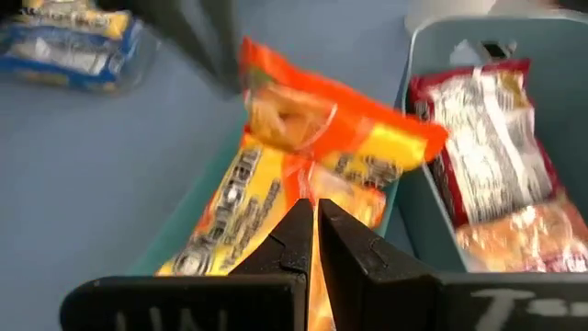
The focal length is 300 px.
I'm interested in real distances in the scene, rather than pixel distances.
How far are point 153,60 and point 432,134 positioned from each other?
0.32m

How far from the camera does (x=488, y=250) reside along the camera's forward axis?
0.674 feet

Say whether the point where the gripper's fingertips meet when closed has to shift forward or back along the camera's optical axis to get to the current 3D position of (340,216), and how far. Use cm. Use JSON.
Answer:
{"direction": "back", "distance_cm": 2.1}

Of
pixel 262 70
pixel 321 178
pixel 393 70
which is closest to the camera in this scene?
pixel 262 70

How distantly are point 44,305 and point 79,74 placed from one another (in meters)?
0.21

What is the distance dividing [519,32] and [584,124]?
0.341ft

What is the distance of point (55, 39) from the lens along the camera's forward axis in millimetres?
283

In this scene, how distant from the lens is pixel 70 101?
1.004 ft

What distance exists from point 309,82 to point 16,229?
0.26m

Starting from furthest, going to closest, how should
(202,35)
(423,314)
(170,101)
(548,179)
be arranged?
(170,101), (548,179), (202,35), (423,314)

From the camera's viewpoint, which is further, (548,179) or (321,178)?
(548,179)

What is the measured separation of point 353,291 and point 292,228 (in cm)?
2.2

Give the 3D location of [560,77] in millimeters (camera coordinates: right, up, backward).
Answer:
(242, 77, -265)

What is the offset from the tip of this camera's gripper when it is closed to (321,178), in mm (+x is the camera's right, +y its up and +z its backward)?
(9, 9, -85)

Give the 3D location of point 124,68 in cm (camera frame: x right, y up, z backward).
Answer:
(-17.1, 9.8, -30.6)

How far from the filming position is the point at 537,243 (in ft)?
0.67

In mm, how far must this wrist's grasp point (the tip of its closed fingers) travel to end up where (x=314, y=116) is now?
80

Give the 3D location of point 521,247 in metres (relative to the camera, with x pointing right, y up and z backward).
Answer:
(0.159, -0.058, -0.204)

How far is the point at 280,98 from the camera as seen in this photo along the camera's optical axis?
17.7 centimetres

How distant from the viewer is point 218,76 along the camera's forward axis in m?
0.11

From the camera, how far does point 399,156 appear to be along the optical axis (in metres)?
0.17

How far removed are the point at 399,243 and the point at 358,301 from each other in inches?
8.11

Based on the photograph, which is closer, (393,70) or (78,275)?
(78,275)

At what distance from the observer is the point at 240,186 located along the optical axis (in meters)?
0.20

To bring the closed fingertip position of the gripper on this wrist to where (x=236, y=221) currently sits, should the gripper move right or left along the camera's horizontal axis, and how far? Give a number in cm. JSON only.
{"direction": "left", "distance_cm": 4.3}

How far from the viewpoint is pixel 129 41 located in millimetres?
296
